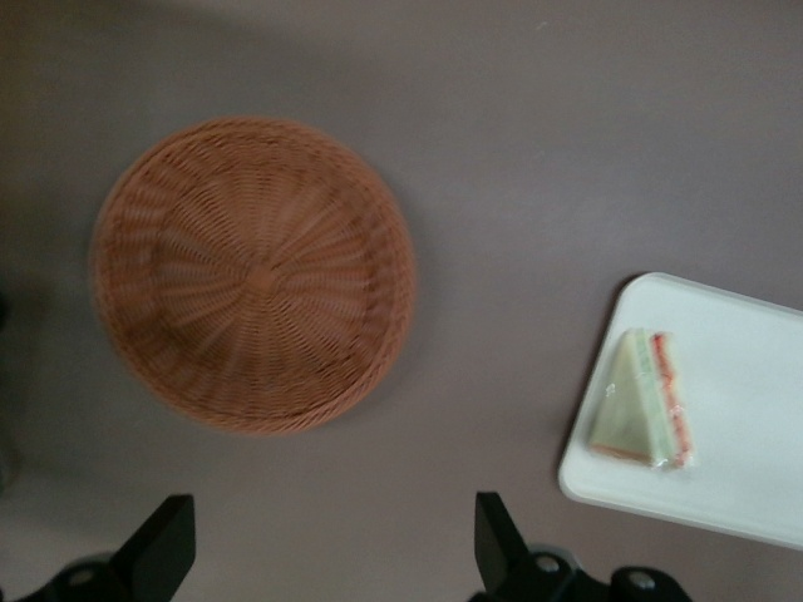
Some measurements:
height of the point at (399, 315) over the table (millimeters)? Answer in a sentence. Its height is 56 mm.
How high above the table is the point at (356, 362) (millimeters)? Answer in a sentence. It's 35 mm up.
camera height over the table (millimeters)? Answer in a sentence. The camera is at 502 mm.
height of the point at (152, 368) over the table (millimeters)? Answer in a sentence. It's 44 mm up.
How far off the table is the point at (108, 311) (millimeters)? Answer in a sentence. Its height is 54 mm.
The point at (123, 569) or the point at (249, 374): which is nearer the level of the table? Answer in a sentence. The point at (249, 374) is lower.
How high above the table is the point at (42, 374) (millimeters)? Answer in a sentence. Its height is 0 mm.
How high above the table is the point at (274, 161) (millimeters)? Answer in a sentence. Its height is 24 mm.
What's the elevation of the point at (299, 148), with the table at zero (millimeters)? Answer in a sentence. Its height is 47 mm.
